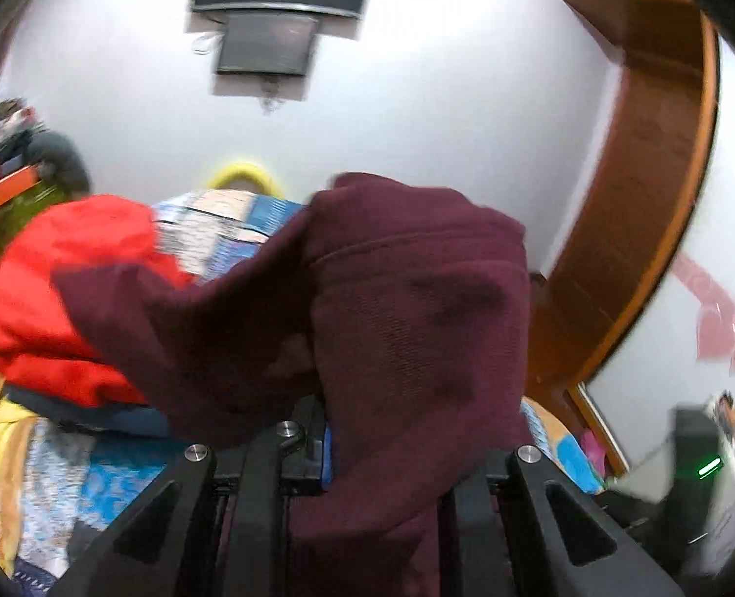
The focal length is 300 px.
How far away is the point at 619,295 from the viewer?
1.39 metres

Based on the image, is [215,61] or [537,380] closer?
[215,61]

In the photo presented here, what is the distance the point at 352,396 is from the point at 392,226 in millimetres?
50

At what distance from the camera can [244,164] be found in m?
1.19

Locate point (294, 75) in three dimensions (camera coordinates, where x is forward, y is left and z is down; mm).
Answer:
(953, 297, -908)

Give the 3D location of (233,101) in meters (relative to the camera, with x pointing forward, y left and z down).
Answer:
(0.986, 0.570, -0.842)

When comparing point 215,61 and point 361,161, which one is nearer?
point 215,61

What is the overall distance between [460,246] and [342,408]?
0.189 ft

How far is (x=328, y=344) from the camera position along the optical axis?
9.0cm

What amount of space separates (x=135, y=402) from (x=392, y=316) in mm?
271

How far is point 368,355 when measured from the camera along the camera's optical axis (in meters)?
0.08

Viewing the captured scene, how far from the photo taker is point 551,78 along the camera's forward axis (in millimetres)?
1142

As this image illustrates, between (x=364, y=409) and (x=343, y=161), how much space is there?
1.40m

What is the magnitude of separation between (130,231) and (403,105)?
129.5 centimetres

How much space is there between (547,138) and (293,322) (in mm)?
1960

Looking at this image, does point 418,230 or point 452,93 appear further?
point 452,93

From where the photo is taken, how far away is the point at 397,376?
0.257ft

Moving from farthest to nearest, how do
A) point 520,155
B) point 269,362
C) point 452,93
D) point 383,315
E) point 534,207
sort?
1. point 534,207
2. point 520,155
3. point 452,93
4. point 269,362
5. point 383,315

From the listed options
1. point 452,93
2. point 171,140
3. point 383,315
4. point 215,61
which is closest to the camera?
point 383,315

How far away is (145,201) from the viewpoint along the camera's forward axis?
3.693ft

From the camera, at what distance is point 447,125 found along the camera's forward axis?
1.27 m

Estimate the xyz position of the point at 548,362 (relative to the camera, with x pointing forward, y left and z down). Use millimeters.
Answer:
(1349, -950, 335)

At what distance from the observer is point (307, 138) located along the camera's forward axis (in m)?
1.19
